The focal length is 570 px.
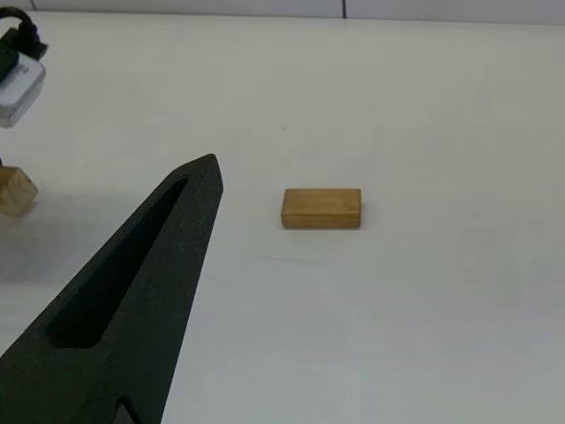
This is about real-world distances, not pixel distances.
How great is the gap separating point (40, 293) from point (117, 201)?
8.6cm

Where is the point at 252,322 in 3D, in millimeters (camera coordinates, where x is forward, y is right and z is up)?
(348, -16, -65)

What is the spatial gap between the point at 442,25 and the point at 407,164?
24.5cm

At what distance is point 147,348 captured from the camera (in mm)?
88

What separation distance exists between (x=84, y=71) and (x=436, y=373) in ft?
1.48

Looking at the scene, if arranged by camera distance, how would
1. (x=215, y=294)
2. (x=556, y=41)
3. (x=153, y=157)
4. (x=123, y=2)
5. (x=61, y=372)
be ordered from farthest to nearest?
(x=123, y=2) → (x=556, y=41) → (x=153, y=157) → (x=215, y=294) → (x=61, y=372)

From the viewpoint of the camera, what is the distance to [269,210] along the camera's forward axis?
0.42 metres

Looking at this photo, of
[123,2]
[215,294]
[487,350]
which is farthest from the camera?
[123,2]

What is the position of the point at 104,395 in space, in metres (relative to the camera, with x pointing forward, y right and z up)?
(0.075, -0.021, -0.022)

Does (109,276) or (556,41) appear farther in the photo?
(556,41)

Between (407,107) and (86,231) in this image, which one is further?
(407,107)

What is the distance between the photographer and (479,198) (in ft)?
1.31

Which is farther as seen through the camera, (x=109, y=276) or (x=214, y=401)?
(x=214, y=401)

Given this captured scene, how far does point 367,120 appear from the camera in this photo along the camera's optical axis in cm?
48.3

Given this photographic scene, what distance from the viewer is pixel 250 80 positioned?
1.802 feet

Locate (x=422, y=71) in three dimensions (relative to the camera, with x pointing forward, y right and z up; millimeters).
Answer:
(532, 135, 135)

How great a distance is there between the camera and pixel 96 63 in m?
0.60

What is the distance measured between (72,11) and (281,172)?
1.299 feet

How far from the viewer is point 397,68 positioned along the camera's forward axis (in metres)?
0.54

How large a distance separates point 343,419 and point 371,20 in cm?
45.6

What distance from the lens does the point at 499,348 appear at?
31.2 cm

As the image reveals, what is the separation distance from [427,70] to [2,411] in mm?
518

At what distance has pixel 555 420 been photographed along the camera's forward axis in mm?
278
